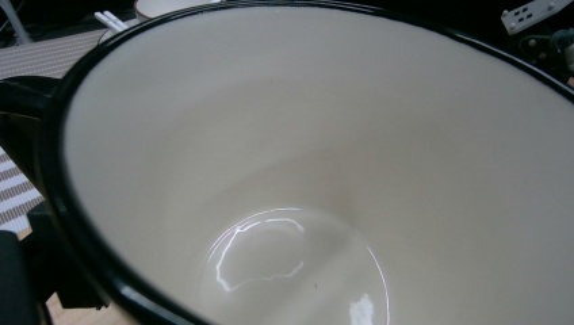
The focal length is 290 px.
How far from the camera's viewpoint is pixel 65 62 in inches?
15.07

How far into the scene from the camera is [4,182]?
0.808 ft

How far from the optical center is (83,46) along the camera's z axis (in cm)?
41.3

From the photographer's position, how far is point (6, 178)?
0.819 ft

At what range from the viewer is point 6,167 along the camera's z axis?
25.5cm

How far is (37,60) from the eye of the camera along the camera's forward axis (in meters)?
0.381

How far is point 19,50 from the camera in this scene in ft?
1.287

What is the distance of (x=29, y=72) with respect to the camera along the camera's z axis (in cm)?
36.0

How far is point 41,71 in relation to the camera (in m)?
0.365
